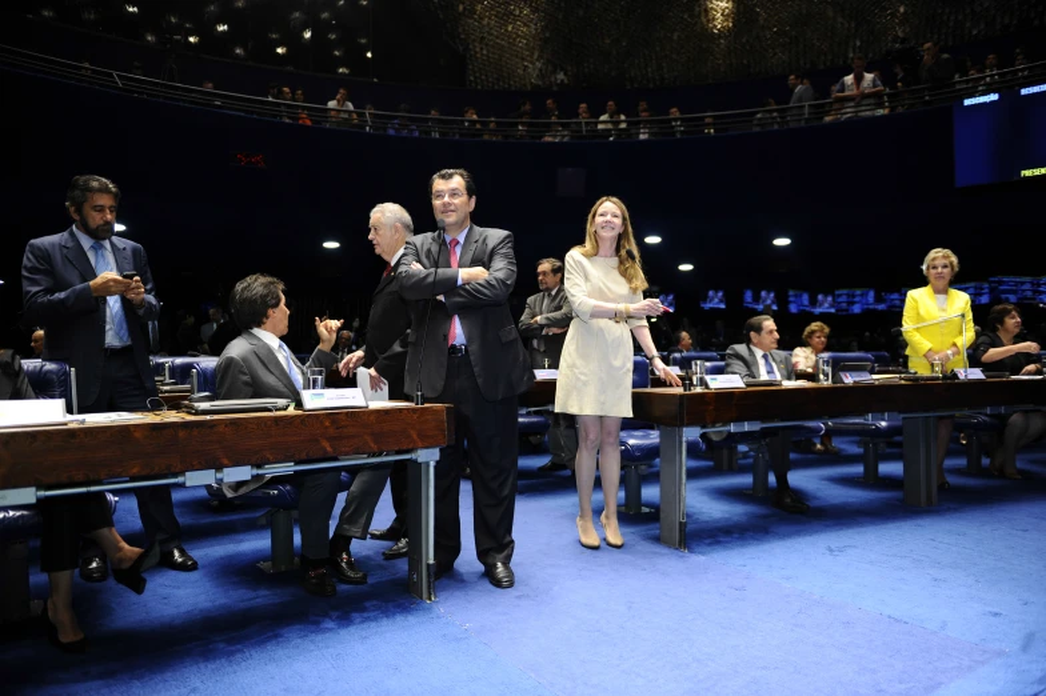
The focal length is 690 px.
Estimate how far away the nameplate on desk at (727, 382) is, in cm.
315.6
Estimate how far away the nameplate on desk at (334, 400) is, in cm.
212.7
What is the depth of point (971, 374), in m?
4.039
